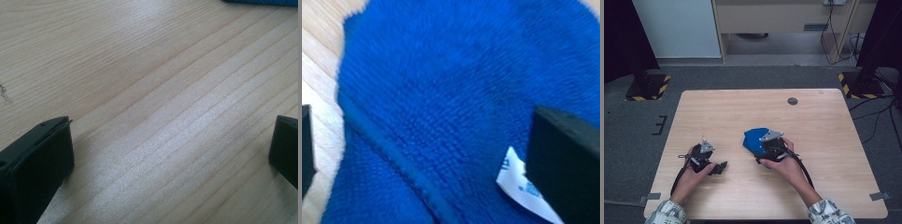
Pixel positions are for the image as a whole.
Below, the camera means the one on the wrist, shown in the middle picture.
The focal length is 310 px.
Query: Let me know the depth of the folded blue microfibre cloth at column 463, row 76. (Unit: millimeters)
Result: around 152 mm
Query: am i right that the spot at pixel column 596, row 13 is further from camera than the spot at pixel column 305, row 188
Reply YES or NO.
Result: YES
Query: Range to the spot at pixel column 597, row 178, in millimeters?
Result: around 75 mm
Query: what is distance between the folded blue microfibre cloth at column 463, row 76 and the spot at pixel column 597, row 178
(Unit: millimeters)
Result: around 87 mm
Query: does the camera sit more than 200 mm from the spot at pixel column 493, row 203
Reply YES or NO.
Result: NO
Query: Find the distance between the spot at pixel column 554, row 123 and the camera. (Unit: millimeters)
Result: around 90 mm
Query: Could you work out the distance between the spot at pixel column 554, row 123 and the spot at pixel column 305, row 188, in millimeters?
Result: around 71 mm
